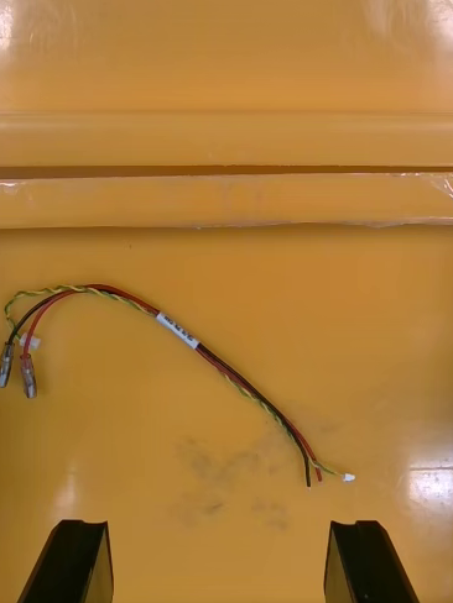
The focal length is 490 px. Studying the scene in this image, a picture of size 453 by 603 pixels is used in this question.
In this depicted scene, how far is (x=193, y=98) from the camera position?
20.2 centimetres

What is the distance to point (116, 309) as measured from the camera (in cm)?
22.9

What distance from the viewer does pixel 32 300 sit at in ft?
0.745

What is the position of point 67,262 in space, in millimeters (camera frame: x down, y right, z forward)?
(-18, -73, 222)

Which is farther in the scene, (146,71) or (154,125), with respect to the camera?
(146,71)

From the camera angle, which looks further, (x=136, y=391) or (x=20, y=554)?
(x=20, y=554)

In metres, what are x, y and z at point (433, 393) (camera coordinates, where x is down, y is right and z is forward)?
(0.046, 0.104, 0.246)

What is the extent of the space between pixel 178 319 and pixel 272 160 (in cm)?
10.5

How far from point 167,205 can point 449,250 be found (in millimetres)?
142

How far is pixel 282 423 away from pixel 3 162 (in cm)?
17.4

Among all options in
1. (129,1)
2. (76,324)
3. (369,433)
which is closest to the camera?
(129,1)

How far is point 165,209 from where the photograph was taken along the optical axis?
151mm

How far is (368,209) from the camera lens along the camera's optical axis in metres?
0.152

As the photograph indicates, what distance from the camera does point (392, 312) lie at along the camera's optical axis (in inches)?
9.16

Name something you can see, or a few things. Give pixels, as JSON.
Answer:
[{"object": "red-and-yellow cable", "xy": [194, 341]}]

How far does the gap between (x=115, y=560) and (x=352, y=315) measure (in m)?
0.188

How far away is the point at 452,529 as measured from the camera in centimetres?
27.1

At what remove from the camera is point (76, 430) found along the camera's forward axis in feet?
0.812
